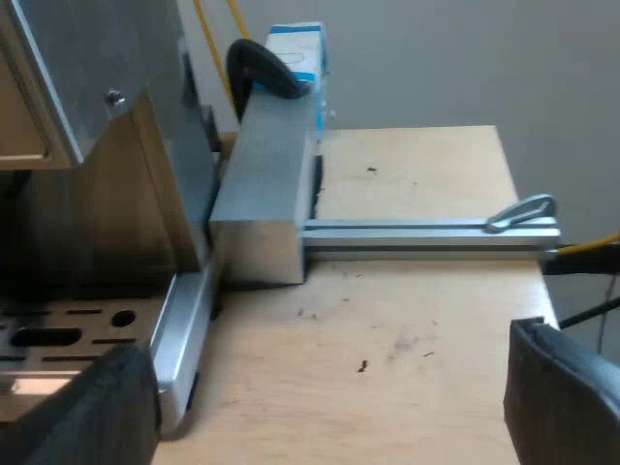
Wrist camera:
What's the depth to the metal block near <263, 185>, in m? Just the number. 0.577
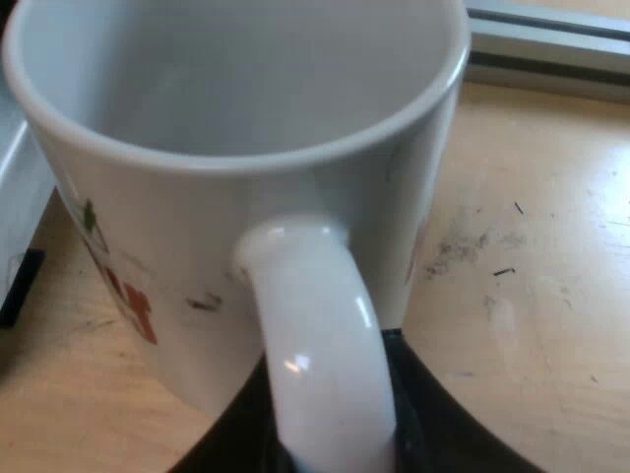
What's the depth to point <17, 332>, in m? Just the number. 0.230
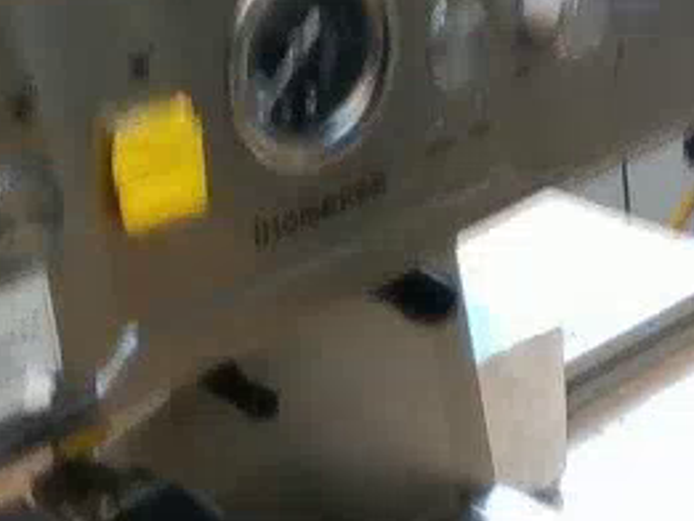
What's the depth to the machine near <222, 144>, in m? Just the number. 0.324
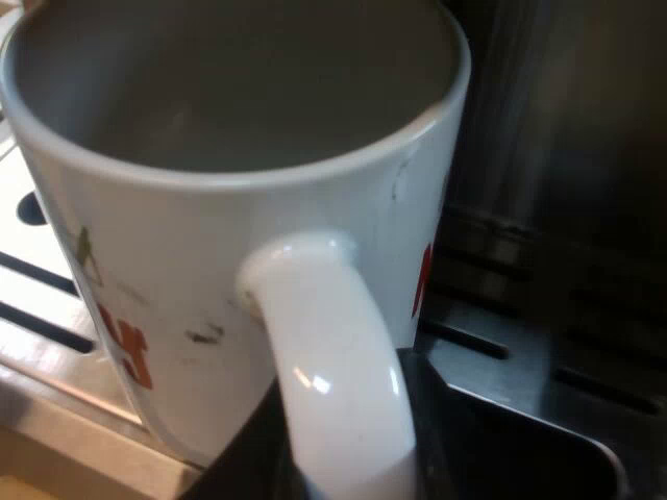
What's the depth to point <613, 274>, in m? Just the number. 0.213
